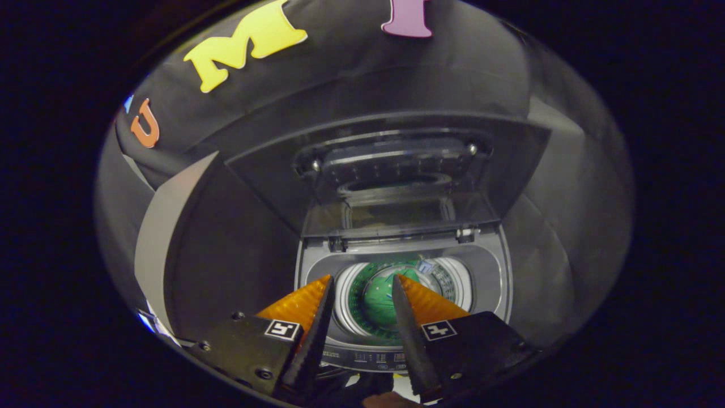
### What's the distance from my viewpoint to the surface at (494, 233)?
283mm

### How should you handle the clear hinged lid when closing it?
Lower it slowly and gently.

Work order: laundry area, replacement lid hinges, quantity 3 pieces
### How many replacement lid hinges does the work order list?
3 pieces

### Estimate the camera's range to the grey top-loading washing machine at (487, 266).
263mm

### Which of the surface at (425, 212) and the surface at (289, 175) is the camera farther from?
the surface at (425, 212)

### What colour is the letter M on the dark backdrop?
The letter M is yellow.

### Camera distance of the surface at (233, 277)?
194mm

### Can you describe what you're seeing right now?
Two gripper fingers with orange parts reach toward an open grey machine with a clear lid and something green inside, in front of a dark backdrop with colourful letters.

